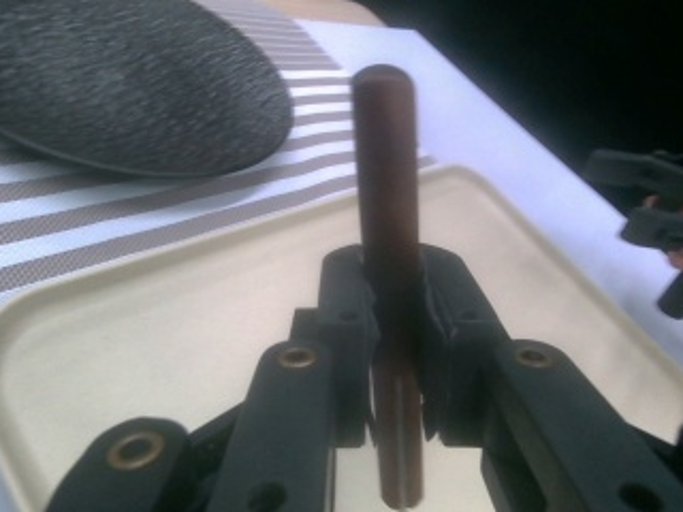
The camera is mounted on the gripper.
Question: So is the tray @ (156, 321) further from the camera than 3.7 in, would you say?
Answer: yes

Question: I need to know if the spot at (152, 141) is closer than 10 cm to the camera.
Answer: no

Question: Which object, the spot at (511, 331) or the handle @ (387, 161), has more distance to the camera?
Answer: the spot at (511, 331)

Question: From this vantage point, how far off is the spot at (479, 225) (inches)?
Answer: 14.7 in

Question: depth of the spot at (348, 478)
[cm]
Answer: 19.5 cm

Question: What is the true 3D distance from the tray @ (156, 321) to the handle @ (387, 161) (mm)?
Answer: 156 mm

